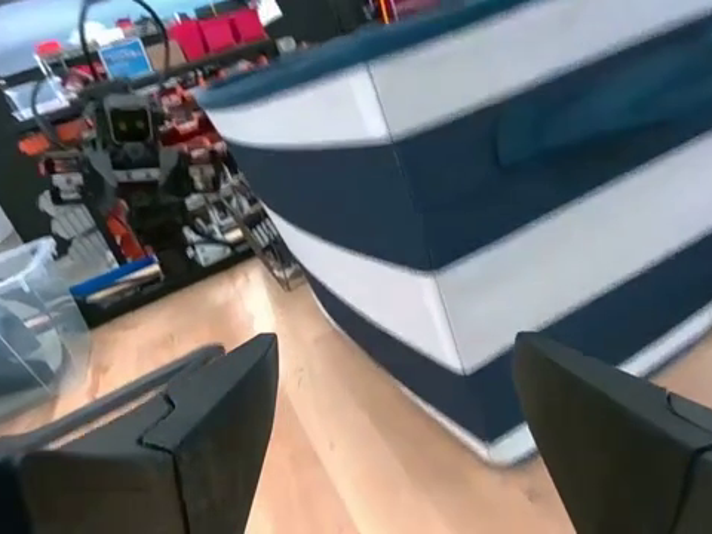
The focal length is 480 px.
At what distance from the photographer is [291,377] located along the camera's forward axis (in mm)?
454

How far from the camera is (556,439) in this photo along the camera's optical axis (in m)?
0.088

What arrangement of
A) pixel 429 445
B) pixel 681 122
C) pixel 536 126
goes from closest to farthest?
1. pixel 536 126
2. pixel 681 122
3. pixel 429 445

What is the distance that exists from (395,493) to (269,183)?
0.218 m

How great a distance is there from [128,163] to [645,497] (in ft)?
1.888

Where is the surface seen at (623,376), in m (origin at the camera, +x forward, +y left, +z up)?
(0.082, -0.046, -0.019)

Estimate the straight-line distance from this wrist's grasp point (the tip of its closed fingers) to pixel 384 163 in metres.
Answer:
0.104

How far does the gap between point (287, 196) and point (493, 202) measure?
0.439 ft

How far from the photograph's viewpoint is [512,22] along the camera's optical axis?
18.3 cm

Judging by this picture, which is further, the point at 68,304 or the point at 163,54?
the point at 163,54

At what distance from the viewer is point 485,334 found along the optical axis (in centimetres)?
24.9

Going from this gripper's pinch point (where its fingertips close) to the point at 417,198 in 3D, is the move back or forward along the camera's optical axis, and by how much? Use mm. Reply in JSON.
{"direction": "forward", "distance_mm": 88}

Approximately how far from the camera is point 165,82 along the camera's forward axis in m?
2.200

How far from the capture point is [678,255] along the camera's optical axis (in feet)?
0.985

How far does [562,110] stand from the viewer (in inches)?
8.00

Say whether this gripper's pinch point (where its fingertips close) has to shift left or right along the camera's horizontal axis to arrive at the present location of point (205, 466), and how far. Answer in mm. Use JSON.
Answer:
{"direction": "left", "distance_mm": 29}

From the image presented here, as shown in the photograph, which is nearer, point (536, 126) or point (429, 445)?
point (536, 126)

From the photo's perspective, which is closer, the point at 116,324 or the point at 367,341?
the point at 367,341

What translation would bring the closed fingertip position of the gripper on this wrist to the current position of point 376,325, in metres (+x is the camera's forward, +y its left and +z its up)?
(0.212, -0.005, -0.020)

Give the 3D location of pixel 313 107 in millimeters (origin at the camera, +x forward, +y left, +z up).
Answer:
(203, 18, 68)

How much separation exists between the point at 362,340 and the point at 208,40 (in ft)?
7.455

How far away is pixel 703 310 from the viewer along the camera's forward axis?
341mm

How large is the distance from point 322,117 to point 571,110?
10.5 centimetres

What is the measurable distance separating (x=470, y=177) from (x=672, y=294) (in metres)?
0.200

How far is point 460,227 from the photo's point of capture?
21.3 centimetres

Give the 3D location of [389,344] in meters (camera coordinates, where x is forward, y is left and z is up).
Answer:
(0.325, -0.022, -0.053)

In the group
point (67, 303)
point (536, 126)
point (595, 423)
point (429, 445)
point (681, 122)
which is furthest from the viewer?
point (67, 303)
